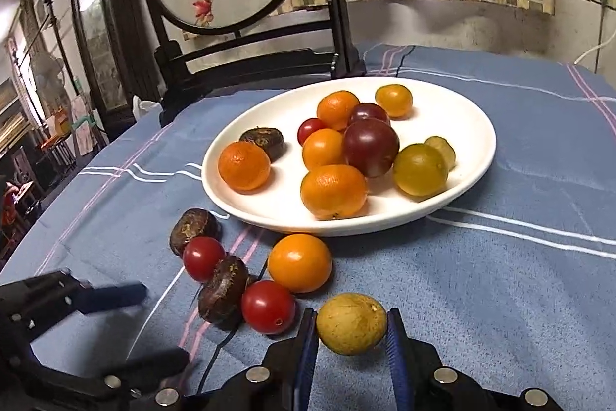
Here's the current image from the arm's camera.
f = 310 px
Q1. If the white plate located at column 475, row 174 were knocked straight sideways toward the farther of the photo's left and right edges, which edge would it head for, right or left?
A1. Left

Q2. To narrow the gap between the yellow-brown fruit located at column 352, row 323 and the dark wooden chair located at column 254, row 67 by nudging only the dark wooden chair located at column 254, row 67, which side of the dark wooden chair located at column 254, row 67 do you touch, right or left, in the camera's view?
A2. Left

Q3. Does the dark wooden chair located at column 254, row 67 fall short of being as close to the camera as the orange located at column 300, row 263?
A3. Yes

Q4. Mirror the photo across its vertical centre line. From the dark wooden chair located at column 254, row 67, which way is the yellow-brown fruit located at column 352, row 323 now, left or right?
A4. Left

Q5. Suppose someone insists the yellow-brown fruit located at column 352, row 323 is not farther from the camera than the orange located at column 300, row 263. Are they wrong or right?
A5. Right

